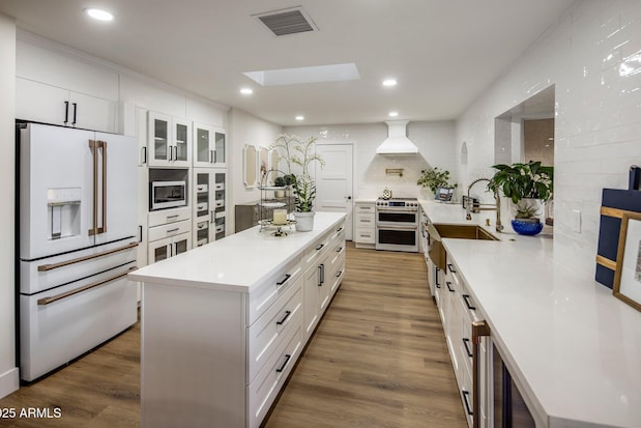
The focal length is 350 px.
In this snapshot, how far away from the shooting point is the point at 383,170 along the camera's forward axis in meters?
6.88

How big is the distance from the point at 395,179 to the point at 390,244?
134 cm

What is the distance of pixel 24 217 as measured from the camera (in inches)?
87.7

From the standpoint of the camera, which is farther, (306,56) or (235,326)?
(306,56)

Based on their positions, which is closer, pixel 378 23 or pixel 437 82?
pixel 378 23

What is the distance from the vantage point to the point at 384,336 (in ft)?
9.81

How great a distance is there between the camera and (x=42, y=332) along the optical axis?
2330 millimetres

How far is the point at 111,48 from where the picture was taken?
2743 mm

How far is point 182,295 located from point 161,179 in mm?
2461

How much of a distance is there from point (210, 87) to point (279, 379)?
322cm

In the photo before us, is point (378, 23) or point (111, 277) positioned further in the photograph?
point (111, 277)

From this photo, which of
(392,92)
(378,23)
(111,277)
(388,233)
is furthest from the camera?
(388,233)

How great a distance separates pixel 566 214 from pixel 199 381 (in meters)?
2.22

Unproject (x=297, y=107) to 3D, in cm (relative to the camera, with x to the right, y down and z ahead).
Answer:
(-34, -158, 512)

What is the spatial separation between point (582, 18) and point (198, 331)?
8.55ft

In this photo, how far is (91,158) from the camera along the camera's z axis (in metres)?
2.61

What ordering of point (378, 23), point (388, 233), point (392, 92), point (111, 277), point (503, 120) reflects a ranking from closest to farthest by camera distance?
point (378, 23) < point (111, 277) < point (503, 120) < point (392, 92) < point (388, 233)

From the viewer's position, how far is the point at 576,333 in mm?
1081

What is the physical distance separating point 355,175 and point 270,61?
418cm

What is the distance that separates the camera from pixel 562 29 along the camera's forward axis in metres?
2.12

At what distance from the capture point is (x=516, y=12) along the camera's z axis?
2.14 m

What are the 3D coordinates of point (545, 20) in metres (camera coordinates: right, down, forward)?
(1.44, -1.24, 2.23)

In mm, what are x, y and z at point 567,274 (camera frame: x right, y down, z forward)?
(1246, 302, 1758)
